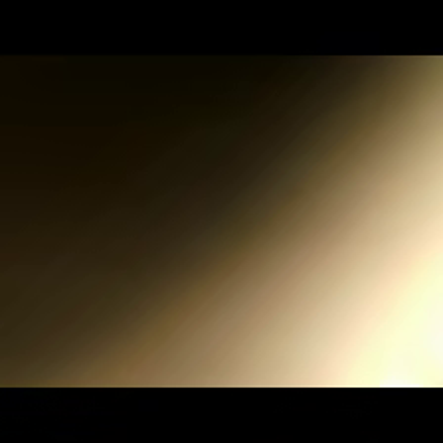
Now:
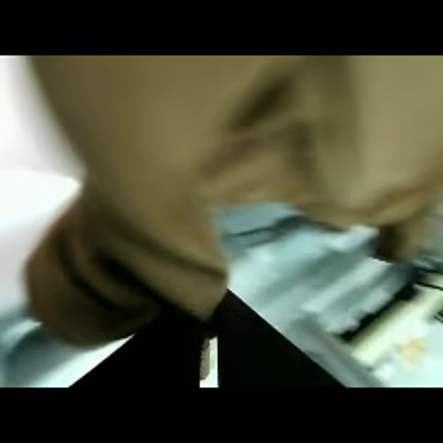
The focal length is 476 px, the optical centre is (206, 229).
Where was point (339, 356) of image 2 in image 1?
out of view
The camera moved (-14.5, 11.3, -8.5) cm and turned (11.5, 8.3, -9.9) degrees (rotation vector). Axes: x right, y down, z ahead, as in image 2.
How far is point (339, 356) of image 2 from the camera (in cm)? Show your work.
In image 1: out of view, so can't triangulate
Depth ≈ 36.3 cm
